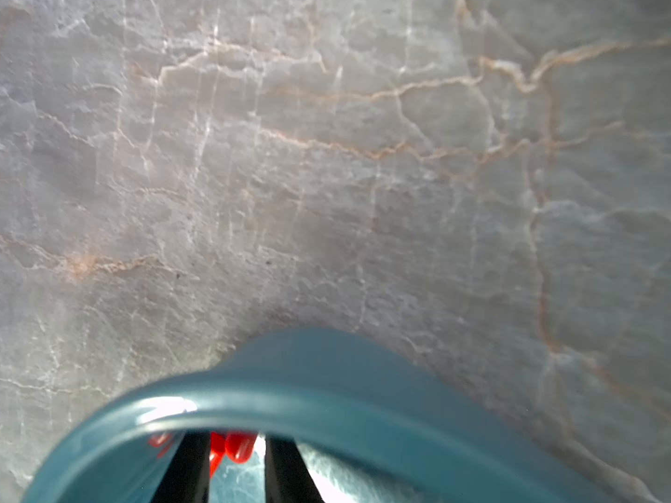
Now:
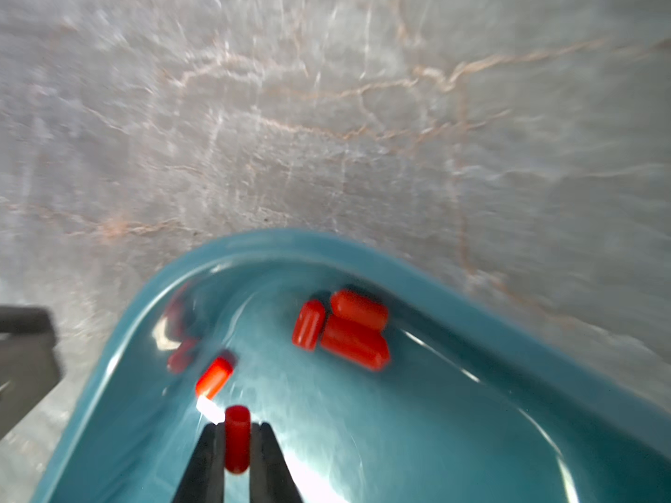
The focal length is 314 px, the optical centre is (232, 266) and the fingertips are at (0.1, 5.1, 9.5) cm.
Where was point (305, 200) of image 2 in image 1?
[320, 240]
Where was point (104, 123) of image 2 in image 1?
[65, 132]
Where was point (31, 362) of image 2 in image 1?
out of view
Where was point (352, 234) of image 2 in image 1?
[384, 288]
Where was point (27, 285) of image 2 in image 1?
out of view
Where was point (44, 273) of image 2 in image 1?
[2, 312]
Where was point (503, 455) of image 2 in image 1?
out of view
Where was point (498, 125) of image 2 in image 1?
[604, 144]
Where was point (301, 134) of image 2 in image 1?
[316, 150]
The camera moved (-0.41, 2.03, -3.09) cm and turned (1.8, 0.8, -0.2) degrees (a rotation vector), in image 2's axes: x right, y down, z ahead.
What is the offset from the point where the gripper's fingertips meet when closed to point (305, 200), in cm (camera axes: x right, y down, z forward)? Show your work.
In image 1: (320, 240)
Lens distortion: small
Corrected for the turn = (320, 240) rotated by (-1.8, -0.8, 0.2) degrees = (315, 250)
Shift in y = 250 - 200 = 50 px
Pixels from centre = 250 - 266 = -16 px
Depth = (focal length · move down - pixels from centre · move ahead) / shift = (314 · 2.03 - (-16) · (-3.09)) / 50 = (637.42 - 49.44) / 50 = 587.98 / 50 = 11.8 cm
Right of the camera ≈ 2.7 cm
Down from the camera ≈ -2.3 cm
From the fingertips = (right, down, depth) - fingertips = (2.7, -2.3, 11.8) - (0.1, 5.1, 9.5) = (2.6, -7.4, 2.3) cm
Would the fingertips close on that exact spot? no
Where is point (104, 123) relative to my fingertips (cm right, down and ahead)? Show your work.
In image 1: (65, 132)
Lens distortion: small
Corrected for the turn = (65, 132) rotated by (-1.8, -0.8, 0.2) degrees = (62, 142)
Shift in x = 62 - 104 = -42 px
Pixels from centre = 62 - 232 = -170 px
Depth = (focal length · move right - pixels from centre · move ahead) / shift = (314 · (-0.41) - (-170) · (-3.09)) / (-42) = (-128.74 - 525.3) / (-42) = -654.04 / (-42) = 15.6 cm
Right of the camera ≈ -6.4 cm
Down from the camera ≈ -6.6 cm
From the fingertips = (right, down, depth) - fingertips = (-6.4, -6.6, 15.6) - (0.1, 5.1, 9.5) = (-6.5, -11.7, 6.1) cm
Would the fingertips close on that exact spot? no
